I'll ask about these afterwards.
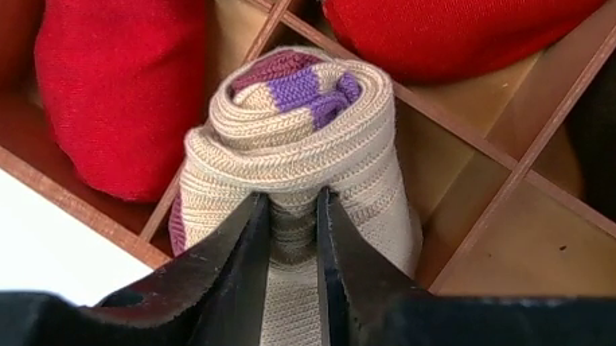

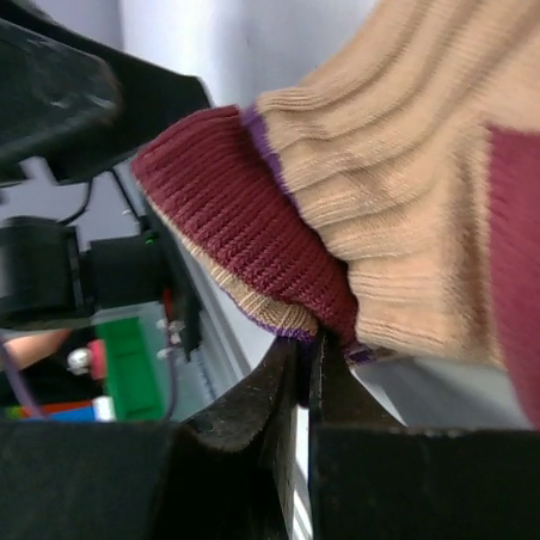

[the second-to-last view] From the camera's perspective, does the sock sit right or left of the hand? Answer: left
